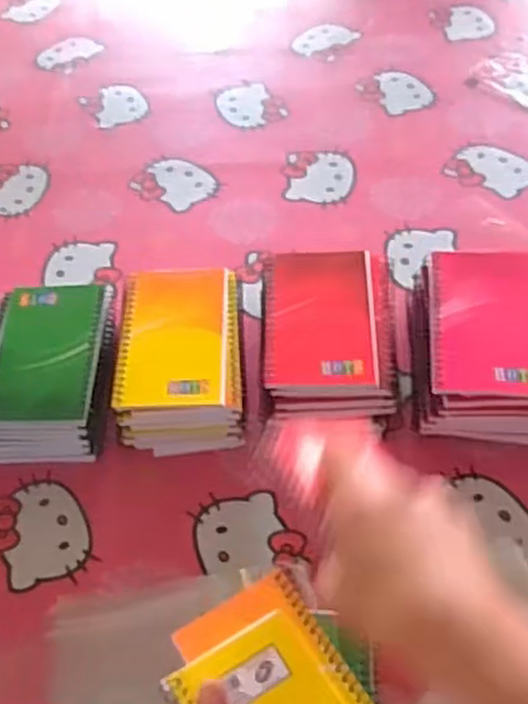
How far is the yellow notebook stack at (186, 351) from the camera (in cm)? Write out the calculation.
Endpoints: (178, 270), (178, 454)
Real span: about 14.6 cm
Apparent span = 454 - 270 = 184 px
Focal length: about 740 px
Distance from the camera = focal length * real span / apparent span = 740 * 14.6 / 184 = 58.7 cm
